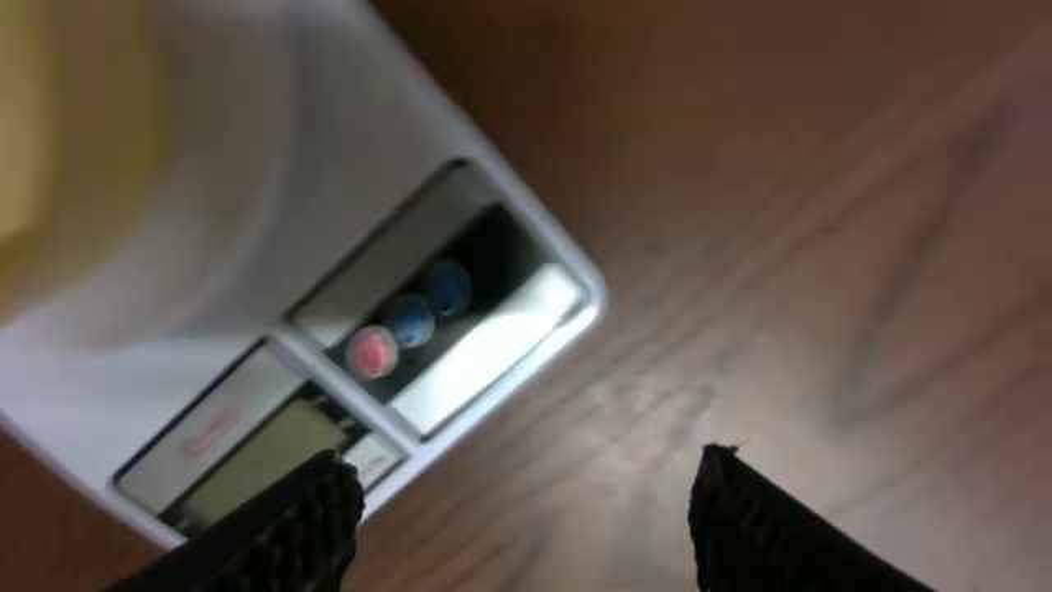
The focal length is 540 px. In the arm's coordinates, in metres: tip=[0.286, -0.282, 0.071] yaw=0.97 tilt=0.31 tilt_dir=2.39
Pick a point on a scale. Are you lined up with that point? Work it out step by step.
Scale: pixel (400, 288)
Spot straight below the gripper: (517, 378)
Gap right in the picture ≈ -0.032 m
Gap up in the picture ≈ 0.028 m
Picture right, in the arm's axes = (cos(yaw), sin(yaw)) = (cos(0.97), sin(0.97)) = (0.565, 0.825)
Picture up, in the arm's axes = (-sin(yaw), cos(yaw)) = (-0.825, 0.565)
Move = gap right × picture right + gap up × picture up = -0.032 × (0.565, 0.825) + 0.028 × (-0.825, 0.565) = (-0.041, -0.011) m
Goal = tip + move = (0.286, -0.282) + (-0.041, -0.011) = (0.245, -0.293) m
Length of the move = √((-0.041)² + (-0.011)²) = 0.042 m
Lined up (within 0.02 m)? 0.042 ≥ 0.02, so no
